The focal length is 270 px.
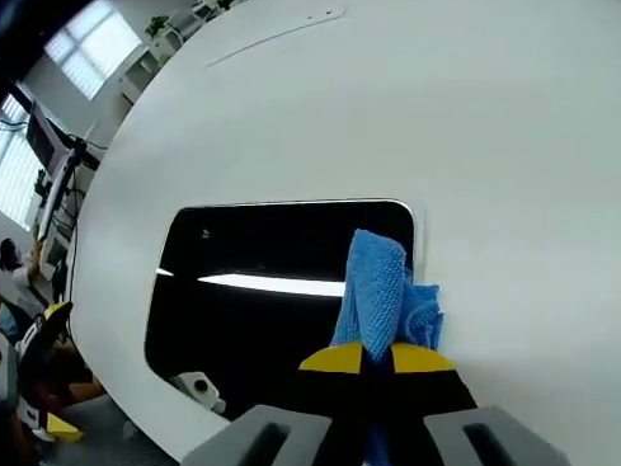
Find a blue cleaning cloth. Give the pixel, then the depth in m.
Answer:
[379, 290], 0.099 m

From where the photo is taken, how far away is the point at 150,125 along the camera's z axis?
397mm

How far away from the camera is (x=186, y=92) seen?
1.255ft

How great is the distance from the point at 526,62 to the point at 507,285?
0.21 meters

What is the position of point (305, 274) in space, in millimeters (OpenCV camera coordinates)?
(-3, 25, 157)

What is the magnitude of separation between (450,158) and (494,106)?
2.60 inches

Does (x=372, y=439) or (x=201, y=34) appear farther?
(x=201, y=34)

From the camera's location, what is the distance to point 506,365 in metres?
0.10

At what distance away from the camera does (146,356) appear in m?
0.20

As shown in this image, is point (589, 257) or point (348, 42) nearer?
point (589, 257)

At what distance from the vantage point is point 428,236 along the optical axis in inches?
5.38

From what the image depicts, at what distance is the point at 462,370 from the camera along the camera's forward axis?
0.10m

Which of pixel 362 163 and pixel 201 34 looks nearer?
pixel 362 163

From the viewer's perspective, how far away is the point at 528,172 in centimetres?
12.2

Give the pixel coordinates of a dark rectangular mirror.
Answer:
(264, 283)

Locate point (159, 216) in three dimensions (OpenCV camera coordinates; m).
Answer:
(-0.166, -0.016, 0.258)

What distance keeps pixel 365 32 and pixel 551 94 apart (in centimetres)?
22.0

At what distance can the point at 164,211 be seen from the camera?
0.841ft

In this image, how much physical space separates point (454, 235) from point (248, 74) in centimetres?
32.0
